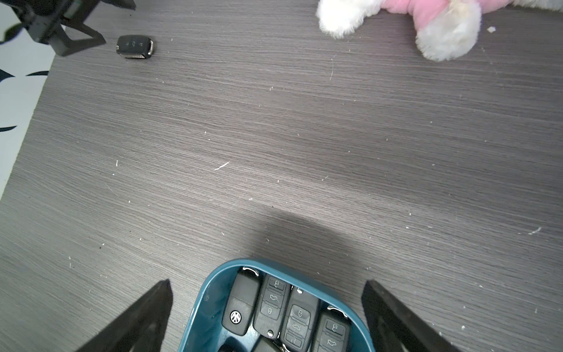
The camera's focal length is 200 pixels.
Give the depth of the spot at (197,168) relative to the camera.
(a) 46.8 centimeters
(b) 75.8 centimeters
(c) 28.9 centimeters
c
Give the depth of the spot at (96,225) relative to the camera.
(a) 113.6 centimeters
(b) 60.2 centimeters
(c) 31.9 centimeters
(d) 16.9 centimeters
c
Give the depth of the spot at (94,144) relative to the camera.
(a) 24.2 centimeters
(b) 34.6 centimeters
b
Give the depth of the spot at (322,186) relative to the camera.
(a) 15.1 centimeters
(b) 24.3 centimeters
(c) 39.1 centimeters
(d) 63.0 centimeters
b
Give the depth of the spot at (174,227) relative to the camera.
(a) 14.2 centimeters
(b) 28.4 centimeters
b
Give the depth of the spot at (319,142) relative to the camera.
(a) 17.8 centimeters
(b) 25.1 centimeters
b
